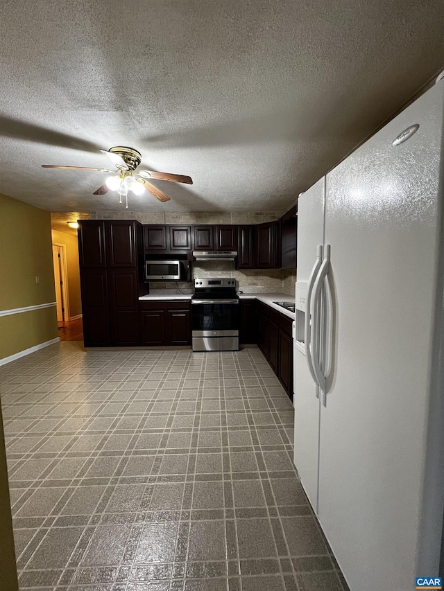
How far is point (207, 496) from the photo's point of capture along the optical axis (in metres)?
1.42

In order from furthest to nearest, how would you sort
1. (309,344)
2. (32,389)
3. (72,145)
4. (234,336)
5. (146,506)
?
(234,336), (32,389), (72,145), (146,506), (309,344)

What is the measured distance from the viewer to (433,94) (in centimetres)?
57

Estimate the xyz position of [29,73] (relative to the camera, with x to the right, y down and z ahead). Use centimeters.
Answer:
(-114, -132, 144)

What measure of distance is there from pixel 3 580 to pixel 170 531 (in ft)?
2.59

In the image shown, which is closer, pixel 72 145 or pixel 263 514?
pixel 263 514

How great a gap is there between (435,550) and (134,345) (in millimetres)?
4168

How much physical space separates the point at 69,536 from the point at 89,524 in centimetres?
9

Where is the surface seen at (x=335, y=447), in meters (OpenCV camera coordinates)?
(0.48, 0.64, 1.02)

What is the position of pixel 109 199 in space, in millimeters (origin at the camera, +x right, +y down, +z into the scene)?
(-1819, -1555, 3938)

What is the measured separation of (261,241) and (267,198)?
766mm

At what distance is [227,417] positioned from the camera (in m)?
2.21

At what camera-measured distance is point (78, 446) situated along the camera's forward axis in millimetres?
1870

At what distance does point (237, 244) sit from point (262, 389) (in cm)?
263

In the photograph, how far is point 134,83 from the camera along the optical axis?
4.99 feet

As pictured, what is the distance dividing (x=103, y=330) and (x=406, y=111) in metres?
4.49

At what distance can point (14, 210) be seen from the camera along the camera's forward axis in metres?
3.87

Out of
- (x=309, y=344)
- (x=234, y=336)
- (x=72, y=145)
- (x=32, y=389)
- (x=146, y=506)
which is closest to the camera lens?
(x=309, y=344)

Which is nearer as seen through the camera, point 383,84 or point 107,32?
point 107,32

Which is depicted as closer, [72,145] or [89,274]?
[72,145]

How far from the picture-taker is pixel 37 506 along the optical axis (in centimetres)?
138

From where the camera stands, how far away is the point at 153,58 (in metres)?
1.35

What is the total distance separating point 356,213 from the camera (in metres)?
0.86
